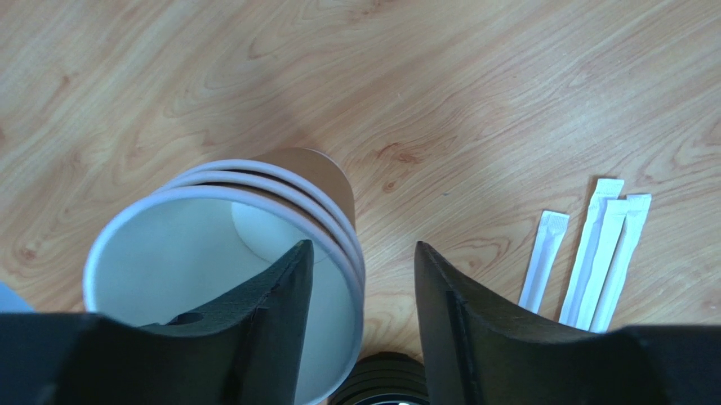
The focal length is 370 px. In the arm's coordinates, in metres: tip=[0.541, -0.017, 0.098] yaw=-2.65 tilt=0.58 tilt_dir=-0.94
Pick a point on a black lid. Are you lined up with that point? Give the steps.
Black lid: at (381, 389)
Where the gripper would land: (377, 199)
Offset right in the image ≈ 0.006 m
Offset up in the image ≈ -0.113 m
Image right, in the arm's axes = (cos(yaw), sin(yaw)) = (cos(-2.65), sin(-2.65)) = (-0.882, -0.472)
Image up, in the arm's axes = (-sin(yaw), cos(yaw)) = (0.472, -0.882)
Move = offset right × image right + offset up × image up = 0.006 × (-0.882, -0.472) + (-0.113) × (0.472, -0.882) = (-0.059, 0.097) m
New position = tip + move = (0.541, -0.017) + (-0.059, 0.097) = (0.482, 0.080) m
Distance to move = √((-0.059)² + 0.097²) = 0.114 m
Lined up (within 0.02 m)? 0.114 ≥ 0.02, so no
